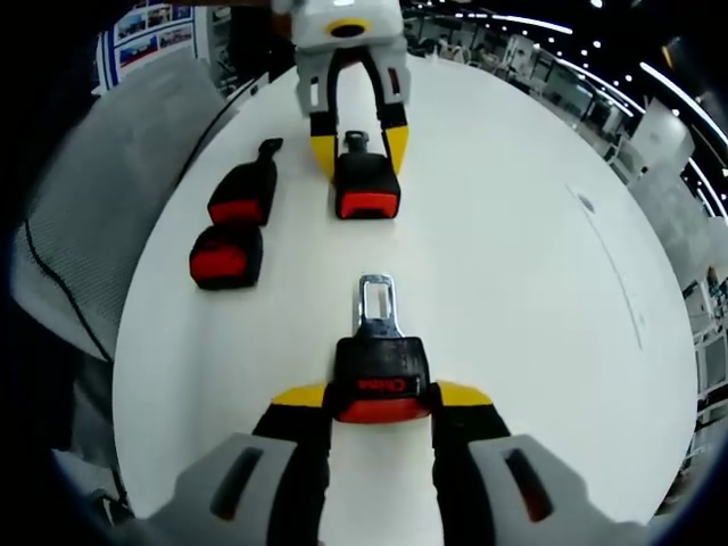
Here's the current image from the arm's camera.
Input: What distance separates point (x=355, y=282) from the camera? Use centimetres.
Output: 16.4 centimetres
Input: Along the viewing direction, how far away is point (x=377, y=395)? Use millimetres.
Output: 102 millimetres
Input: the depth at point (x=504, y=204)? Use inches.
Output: 8.9 inches
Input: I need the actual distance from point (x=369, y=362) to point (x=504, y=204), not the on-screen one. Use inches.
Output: 8.8 inches
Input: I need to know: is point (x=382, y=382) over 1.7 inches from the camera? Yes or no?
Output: Yes
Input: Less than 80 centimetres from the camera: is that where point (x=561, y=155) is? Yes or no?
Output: Yes
